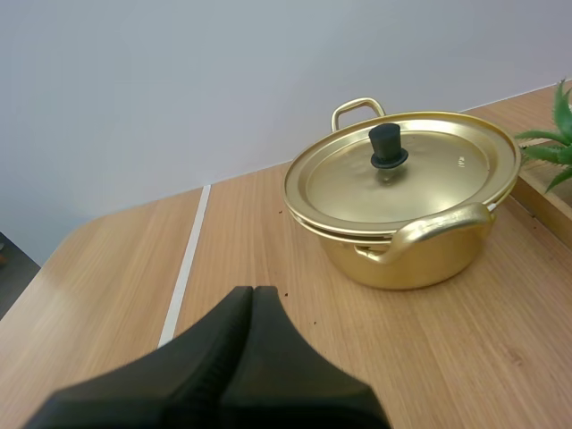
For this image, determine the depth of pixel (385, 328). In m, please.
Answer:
0.235 m
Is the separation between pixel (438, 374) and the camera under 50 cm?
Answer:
yes
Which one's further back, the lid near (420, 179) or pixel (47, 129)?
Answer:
pixel (47, 129)
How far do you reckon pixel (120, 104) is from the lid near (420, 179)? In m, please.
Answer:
0.364 m
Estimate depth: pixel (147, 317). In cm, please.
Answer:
30.9 cm
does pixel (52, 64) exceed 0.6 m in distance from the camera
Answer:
no
